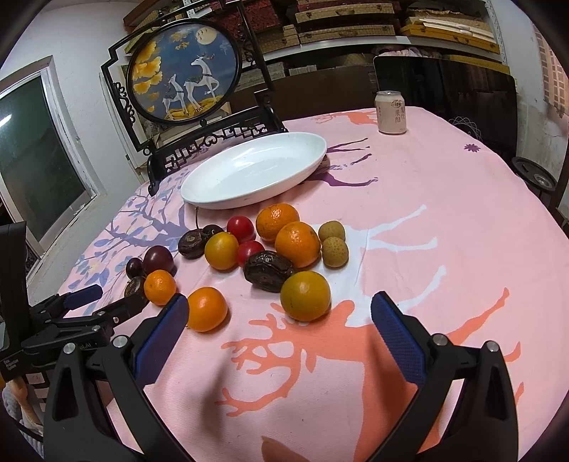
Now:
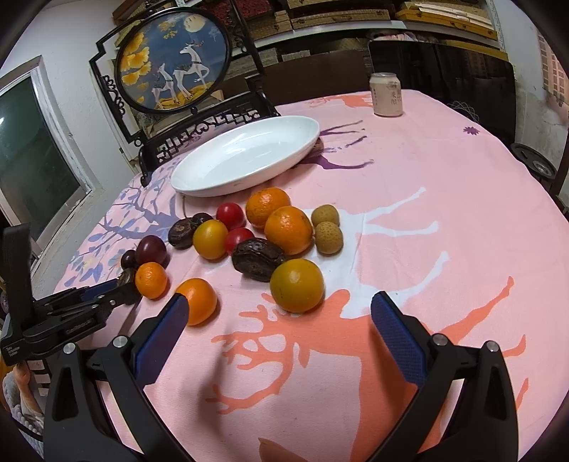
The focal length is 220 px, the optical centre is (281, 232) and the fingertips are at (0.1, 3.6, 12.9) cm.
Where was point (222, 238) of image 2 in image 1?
[234, 250]
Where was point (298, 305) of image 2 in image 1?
[306, 313]
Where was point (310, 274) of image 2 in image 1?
[318, 286]
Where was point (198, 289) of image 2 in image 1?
[210, 297]
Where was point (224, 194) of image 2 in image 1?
[234, 207]
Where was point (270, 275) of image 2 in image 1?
[280, 286]
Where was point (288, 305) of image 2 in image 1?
[297, 313]
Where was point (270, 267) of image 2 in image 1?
[280, 278]
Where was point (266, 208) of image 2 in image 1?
[277, 222]
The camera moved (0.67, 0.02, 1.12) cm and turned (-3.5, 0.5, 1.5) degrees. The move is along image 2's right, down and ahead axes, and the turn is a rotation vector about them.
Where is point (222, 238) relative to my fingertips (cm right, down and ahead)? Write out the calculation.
In image 1: (234, 250)
Lens distortion: small
With the camera's turn undone = (234, 250) rotated by (3.5, -0.5, -1.5) degrees = (232, 238)
Shift in x = 232 − 222 = 10 px
Pixels from centre = 232 − 281 = -49 px
Depth = (focal length × move right − pixels from centre × move ahead) / shift = (220 × 0.67 − (-49) × 1.12) / 10 = (147.4 − (-54.88)) / 10 = 202.28 / 10 = 20.2 cm
Right of the camera ≈ -5.6 cm
Down from the camera ≈ 0.6 cm
From the fingertips = (right, down, depth) − fingertips = (-5.6, 0.6, 20.2) − (0.1, 3.6, 12.9) = (-5.7, -3.0, 7.3) cm
Between the fingers? no
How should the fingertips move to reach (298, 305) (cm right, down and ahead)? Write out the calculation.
In image 1: (306, 313)
Lens distortion: small
With the camera's turn undone = (306, 313) rotated by (3.5, -0.5, -1.5) degrees = (305, 297)
Shift in y = 297 − 305 = -8 px, too small to triangulate
Depth by eye ≈ 13.6 cm
Right of the camera ≈ 1.1 cm
Down from the camera ≈ 4.7 cm
From the fingertips = (right, down, depth) − fingertips = (1.1, 4.7, 13.6) − (0.1, 3.6, 12.9) = (1.0, 1.1, 0.7) cm
Between the fingers? maybe
